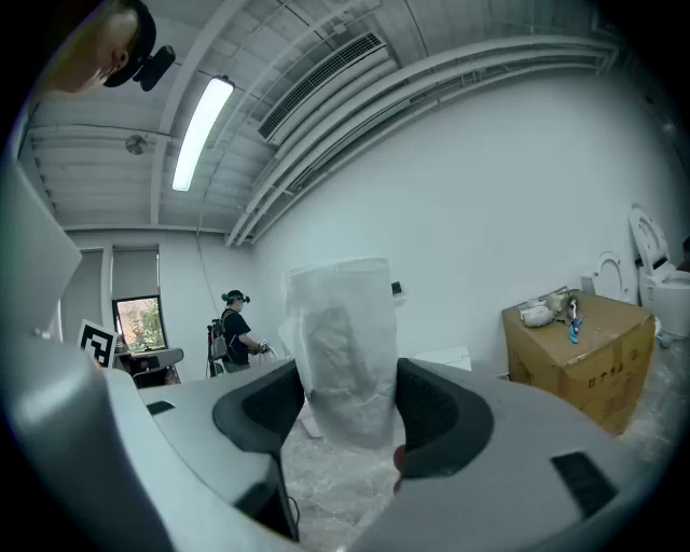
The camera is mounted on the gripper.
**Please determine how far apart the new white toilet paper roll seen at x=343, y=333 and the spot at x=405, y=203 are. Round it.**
1.6 m

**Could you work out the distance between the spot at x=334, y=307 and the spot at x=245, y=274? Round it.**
3.2 m

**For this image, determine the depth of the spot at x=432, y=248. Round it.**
1.3 m

